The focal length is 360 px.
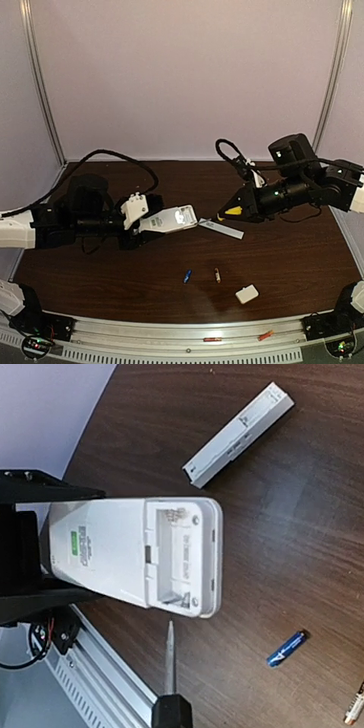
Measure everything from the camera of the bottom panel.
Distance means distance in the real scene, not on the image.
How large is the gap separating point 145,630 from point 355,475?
303mm

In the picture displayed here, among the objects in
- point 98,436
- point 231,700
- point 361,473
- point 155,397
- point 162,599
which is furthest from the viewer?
point 98,436

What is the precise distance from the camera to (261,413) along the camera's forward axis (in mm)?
373

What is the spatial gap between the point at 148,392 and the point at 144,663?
1.374 feet

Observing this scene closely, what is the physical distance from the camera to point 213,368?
466 mm

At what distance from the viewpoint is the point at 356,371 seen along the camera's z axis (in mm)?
324

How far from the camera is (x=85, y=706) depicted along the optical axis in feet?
1.578

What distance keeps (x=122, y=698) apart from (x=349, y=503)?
1.192 ft

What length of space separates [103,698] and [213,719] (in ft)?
0.603

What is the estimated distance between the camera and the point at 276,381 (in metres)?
0.391

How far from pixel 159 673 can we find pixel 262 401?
13.37 inches

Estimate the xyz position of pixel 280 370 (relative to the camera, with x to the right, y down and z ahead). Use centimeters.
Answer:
(12.1, -21.4, 38.9)

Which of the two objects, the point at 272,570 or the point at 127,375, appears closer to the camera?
the point at 272,570

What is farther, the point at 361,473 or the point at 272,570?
the point at 272,570

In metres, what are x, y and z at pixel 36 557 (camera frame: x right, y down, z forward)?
(-0.110, 0.008, 0.254)

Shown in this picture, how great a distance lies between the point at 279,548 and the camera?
1.135 ft

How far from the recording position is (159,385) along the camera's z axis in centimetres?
53.9

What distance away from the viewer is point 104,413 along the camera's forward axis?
24.81 inches

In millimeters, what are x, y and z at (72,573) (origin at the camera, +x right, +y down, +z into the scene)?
(-69, 17, 217)

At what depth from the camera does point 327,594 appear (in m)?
0.303

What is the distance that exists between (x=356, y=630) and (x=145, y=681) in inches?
10.29

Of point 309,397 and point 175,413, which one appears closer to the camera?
point 309,397

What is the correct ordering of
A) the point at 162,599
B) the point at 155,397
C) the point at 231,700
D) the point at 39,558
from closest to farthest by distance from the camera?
the point at 162,599 < the point at 39,558 < the point at 231,700 < the point at 155,397
